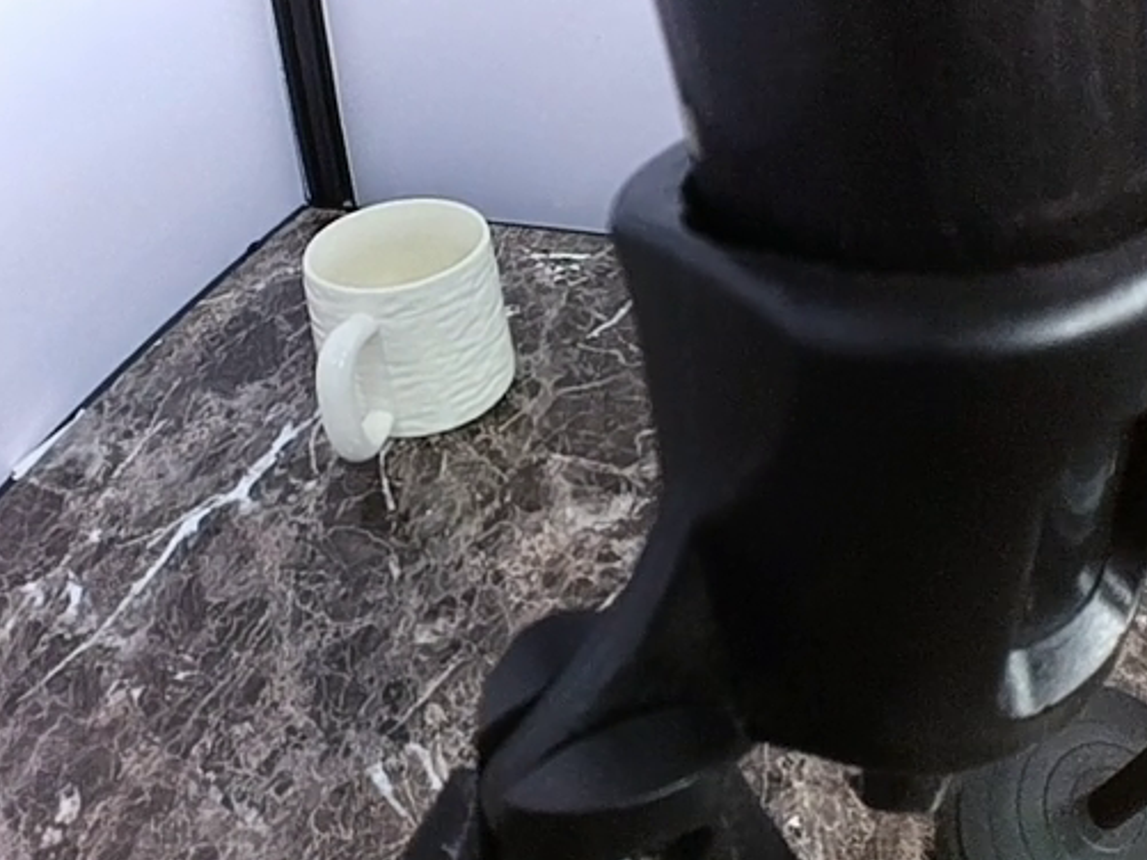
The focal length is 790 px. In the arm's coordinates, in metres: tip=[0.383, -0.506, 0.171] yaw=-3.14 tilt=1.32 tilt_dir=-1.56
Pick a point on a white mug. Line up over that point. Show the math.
White mug: at (408, 321)
Where the gripper would land: (595, 796)
Offset right in the image ≈ -0.082 m
Offset up in the image ≈ 0.244 m
Image right, in the arm's axes = (cos(yaw), sin(yaw)) = (cos(-3.14), sin(-3.14)) = (-1.000, -0.002)
Image up, in the arm's axes = (-sin(yaw), cos(yaw)) = (0.002, -1.000)
Move = offset right × image right + offset up × image up = -0.082 × (-1.000, -0.002) + 0.244 × (0.002, -1.000) = (0.082, -0.244) m
Target = tip + move = (0.383, -0.506) + (0.082, -0.244) = (0.465, -0.750) m
Distance to move = √(0.082² + (-0.244)²) = 0.257 m
Lined up before the move (within 0.02 m)? 0.257 ≥ 0.02, so no
